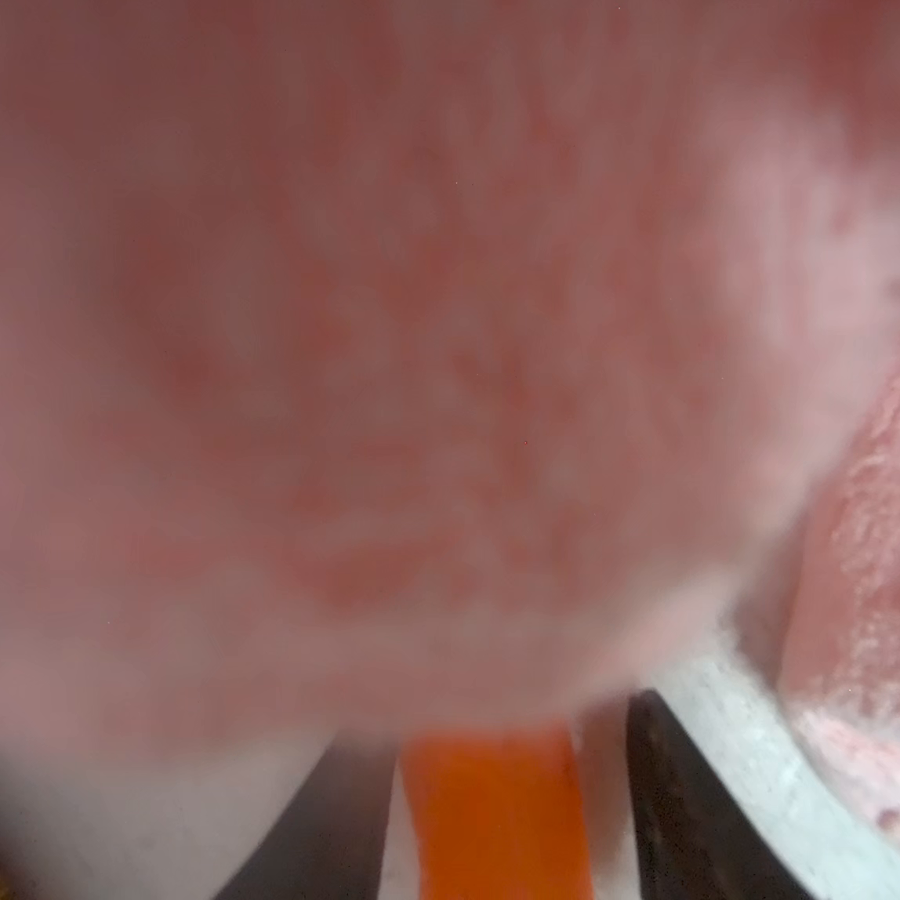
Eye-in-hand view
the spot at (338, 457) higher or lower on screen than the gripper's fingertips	higher
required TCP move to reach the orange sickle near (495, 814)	left: 0.1 in; down: 0.1 in; back: 0.5 in
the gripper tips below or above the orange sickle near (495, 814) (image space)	above
